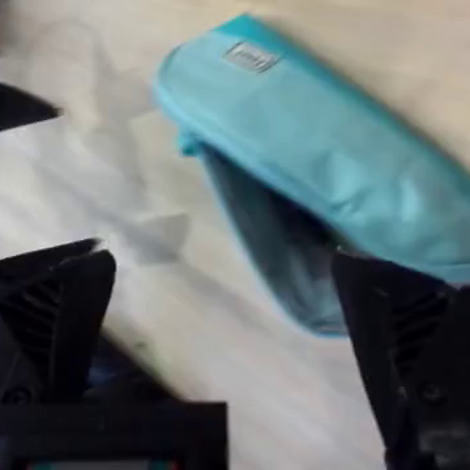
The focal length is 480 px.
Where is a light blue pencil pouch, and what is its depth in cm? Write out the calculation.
Pixel: (332, 182)
Edge pixels: (232, 224), (399, 120)
Apparent span = √((399 - 232)² + (224 - 120)²) = 197 px
Real span ≈ 11.3 cm
Distance = focal length · real span / apparent span = 480 · 11.3 / 197 = 27.5 cm
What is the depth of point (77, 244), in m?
0.367
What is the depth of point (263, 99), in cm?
28.4
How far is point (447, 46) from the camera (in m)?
0.279
